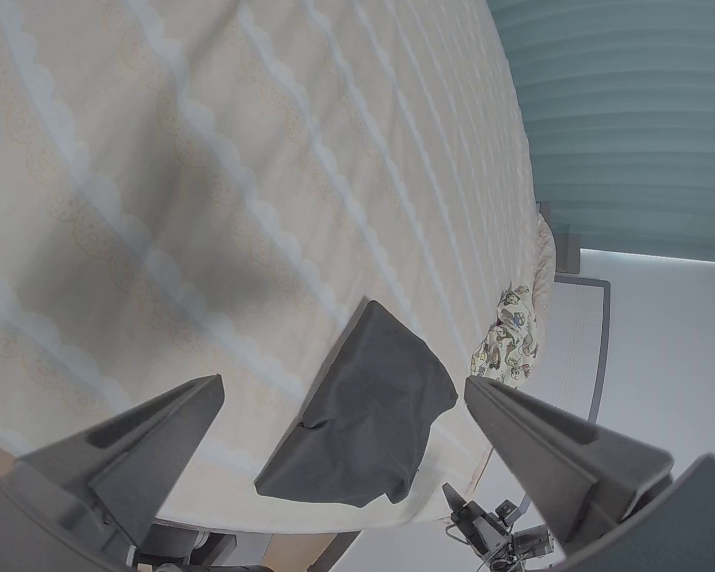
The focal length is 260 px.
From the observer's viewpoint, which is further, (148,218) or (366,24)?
(366,24)

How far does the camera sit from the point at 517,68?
36.82 inches

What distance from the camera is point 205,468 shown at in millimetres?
163

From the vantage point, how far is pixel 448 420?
549mm

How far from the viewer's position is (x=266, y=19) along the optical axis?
131 mm

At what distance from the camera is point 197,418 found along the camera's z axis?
0.073m

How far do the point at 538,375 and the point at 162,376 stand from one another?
5.101ft

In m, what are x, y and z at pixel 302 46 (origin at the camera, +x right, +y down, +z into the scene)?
(-0.043, -0.195, 0.160)

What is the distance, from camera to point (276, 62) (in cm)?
14.9

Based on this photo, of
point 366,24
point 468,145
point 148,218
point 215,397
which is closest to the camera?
point 215,397

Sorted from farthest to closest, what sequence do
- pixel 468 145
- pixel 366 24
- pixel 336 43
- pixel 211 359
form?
pixel 468 145
pixel 366 24
pixel 336 43
pixel 211 359

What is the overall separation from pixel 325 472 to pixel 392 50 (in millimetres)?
475

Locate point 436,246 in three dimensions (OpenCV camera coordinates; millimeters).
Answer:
(113, -55, 369)

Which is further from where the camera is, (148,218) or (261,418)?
(261,418)

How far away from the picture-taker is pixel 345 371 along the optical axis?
236mm

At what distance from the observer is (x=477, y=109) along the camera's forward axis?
46.3 cm

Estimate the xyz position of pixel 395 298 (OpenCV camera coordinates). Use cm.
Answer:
(4.5, 1.5, 30.9)

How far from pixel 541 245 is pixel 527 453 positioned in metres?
1.470

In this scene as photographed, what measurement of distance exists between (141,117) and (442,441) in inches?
28.11

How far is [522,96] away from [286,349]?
5.299 ft

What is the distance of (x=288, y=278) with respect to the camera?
197 mm

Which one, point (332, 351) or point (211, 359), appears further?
point (332, 351)
